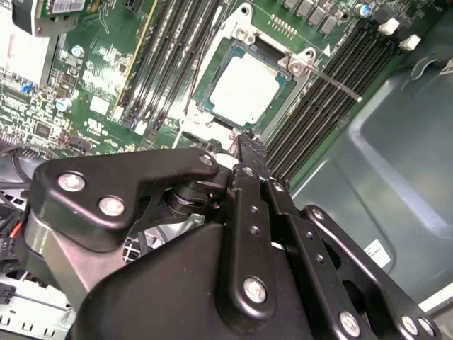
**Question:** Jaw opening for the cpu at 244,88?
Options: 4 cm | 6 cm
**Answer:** 4 cm

